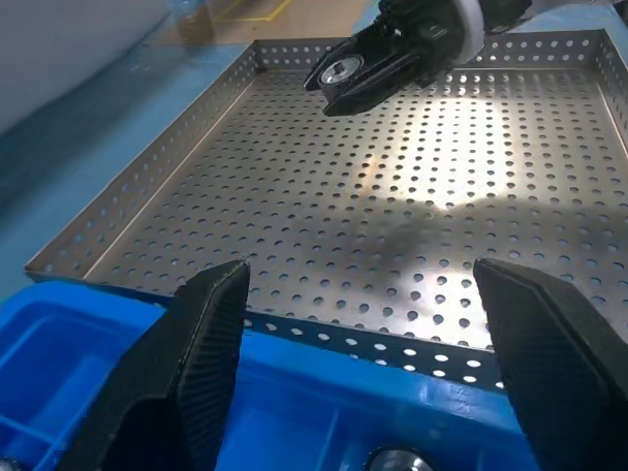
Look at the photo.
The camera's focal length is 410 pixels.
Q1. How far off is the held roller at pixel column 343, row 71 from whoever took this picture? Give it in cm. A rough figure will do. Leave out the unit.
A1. 29

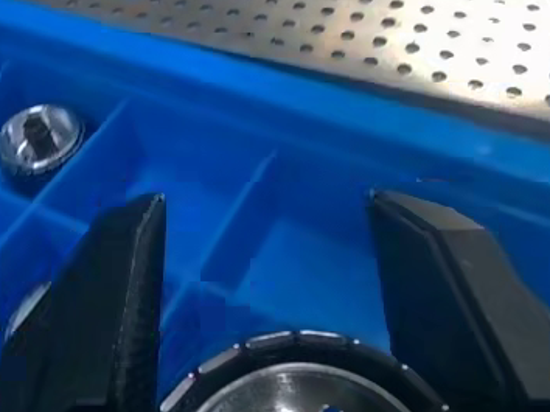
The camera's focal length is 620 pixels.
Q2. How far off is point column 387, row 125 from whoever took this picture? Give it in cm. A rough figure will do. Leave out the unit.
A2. 16

